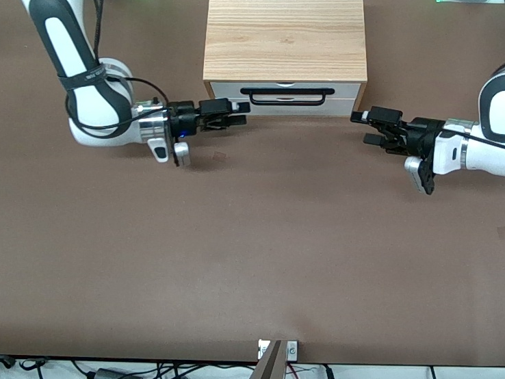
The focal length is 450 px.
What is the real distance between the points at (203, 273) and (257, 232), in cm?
15.2
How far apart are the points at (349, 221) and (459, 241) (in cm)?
25.9
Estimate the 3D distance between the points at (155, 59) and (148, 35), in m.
0.081
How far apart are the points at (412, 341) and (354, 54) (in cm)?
63.5
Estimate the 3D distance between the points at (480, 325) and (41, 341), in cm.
96.1
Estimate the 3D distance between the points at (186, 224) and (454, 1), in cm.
94.8
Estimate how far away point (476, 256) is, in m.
1.026
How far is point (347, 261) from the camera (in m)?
1.029
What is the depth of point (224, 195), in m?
1.078
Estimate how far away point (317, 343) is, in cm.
96.4
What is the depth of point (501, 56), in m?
1.190
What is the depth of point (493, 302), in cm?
99.6
